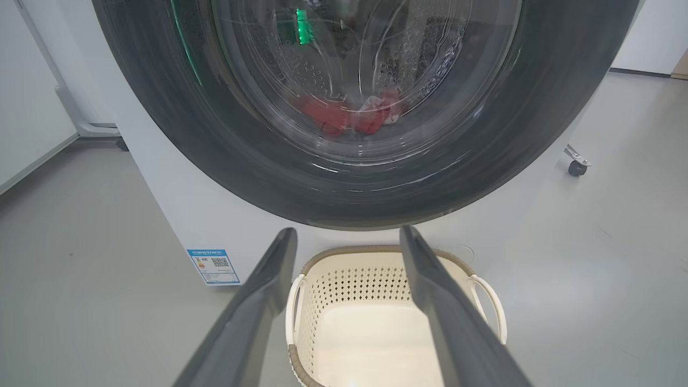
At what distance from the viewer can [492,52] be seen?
11.68 inches

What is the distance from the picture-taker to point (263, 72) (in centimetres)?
31.0

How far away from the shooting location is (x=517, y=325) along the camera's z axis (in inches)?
22.99

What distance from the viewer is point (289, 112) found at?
337 millimetres

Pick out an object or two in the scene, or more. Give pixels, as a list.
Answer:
- washing machine door (162, 107)
- basket (350, 279)
- clothes (332, 115)

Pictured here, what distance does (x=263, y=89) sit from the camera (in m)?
0.31

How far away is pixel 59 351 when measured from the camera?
34.9 centimetres

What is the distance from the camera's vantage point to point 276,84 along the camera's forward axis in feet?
1.04
